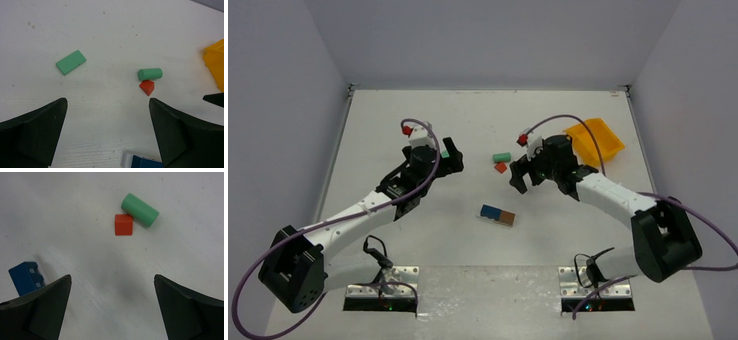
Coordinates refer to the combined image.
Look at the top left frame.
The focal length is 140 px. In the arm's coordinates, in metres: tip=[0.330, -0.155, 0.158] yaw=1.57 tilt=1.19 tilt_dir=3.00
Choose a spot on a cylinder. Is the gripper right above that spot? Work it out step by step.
Cylinder: at (150, 73)
Spot straight below the gripper: (84, 118)
Gap right in the picture ≈ 0.153 m
Gap up in the picture ≈ 0.111 m
Picture right, in the arm's axes = (cos(yaw), sin(yaw)) = (cos(1.57), sin(1.57)) = (0.001, 1.000)
Picture up, in the arm's axes = (-sin(yaw), cos(yaw)) = (-1.000, 0.001)
Move = gap right · picture right + gap up · picture up = 0.153 · (0.001, 1.000) + 0.111 · (-1.000, 0.001) = (-0.111, 0.153) m
Target = tip + move = (0.330, -0.155) + (-0.111, 0.153) = (0.219, -0.002) m
Length of the move = √((-0.111)² + 0.153²) = 0.189 m
Lined up (within 0.02 m)? 0.189 ≥ 0.02, so no
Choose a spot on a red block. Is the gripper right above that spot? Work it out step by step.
Red block: at (147, 87)
Spot straight below the gripper: (84, 118)
Gap right in the picture ≈ 0.150 m
Gap up in the picture ≈ 0.080 m
Picture right, in the arm's axes = (cos(yaw), sin(yaw)) = (cos(1.57), sin(1.57)) = (0.001, 1.000)
Picture up, in the arm's axes = (-sin(yaw), cos(yaw)) = (-1.000, 0.001)
Move = gap right · picture right + gap up · picture up = 0.150 · (0.001, 1.000) + 0.080 · (-1.000, 0.001) = (-0.080, 0.150) m
Target = tip + move = (0.330, -0.155) + (-0.080, 0.150) = (0.250, -0.005) m
Length of the move = √((-0.080)² + 0.150²) = 0.170 m
Lined up (within 0.02 m)? 0.170 ≥ 0.02, so no
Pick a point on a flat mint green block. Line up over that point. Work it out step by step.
Flat mint green block: at (71, 62)
Spot straight below the gripper: (84, 118)
Gap right in the picture ≈ -0.039 m
Gap up in the picture ≈ 0.114 m
Picture right, in the arm's axes = (cos(yaw), sin(yaw)) = (cos(1.57), sin(1.57)) = (0.001, 1.000)
Picture up, in the arm's axes = (-sin(yaw), cos(yaw)) = (-1.000, 0.001)
Move = gap right · picture right + gap up · picture up = -0.039 · (0.001, 1.000) + 0.114 · (-1.000, 0.001) = (-0.114, -0.039) m
Target = tip + move = (0.330, -0.155) + (-0.114, -0.039) = (0.216, -0.194) m
Length of the move = √((-0.114)² + (-0.039)²) = 0.120 m
Lined up before moving (within 0.02 m)? 0.120 ≥ 0.02, so no
